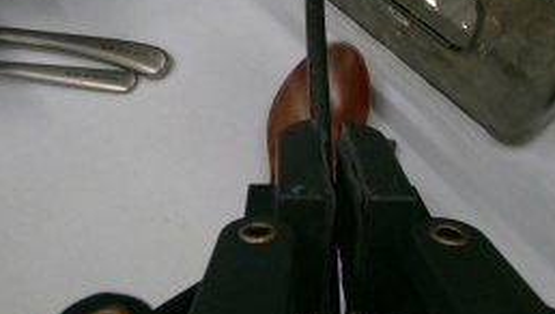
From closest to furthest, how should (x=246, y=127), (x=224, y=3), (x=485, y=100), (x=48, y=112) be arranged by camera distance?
1. (x=485, y=100)
2. (x=246, y=127)
3. (x=48, y=112)
4. (x=224, y=3)

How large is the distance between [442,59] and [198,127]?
0.113 m

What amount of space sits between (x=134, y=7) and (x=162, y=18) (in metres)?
0.022

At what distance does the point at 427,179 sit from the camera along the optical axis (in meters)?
0.194

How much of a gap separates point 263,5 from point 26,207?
156 millimetres

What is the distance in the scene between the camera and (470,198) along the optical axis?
0.187 metres

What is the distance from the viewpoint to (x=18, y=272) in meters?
0.197

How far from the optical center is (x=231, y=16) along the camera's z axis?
0.834 feet

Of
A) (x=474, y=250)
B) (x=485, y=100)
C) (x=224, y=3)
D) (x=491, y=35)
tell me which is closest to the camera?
(x=474, y=250)

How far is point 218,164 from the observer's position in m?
0.209

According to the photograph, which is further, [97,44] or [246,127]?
[97,44]

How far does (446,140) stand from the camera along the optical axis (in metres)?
0.201

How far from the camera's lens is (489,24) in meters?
0.161

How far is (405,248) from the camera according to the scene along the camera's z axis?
71 millimetres

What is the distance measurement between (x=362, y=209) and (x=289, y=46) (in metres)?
0.178

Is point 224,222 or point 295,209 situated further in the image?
point 224,222

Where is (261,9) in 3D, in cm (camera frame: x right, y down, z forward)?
(-0.9, -8.2, 25.4)

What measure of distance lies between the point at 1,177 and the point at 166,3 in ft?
0.417

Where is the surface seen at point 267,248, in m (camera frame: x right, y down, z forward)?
(-0.001, 0.013, 0.066)

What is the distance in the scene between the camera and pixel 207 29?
0.252 metres

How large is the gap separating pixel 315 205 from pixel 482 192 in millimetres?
138

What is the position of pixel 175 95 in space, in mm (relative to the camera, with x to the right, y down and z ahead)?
(-51, -31, 231)

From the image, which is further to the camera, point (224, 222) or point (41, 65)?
point (41, 65)
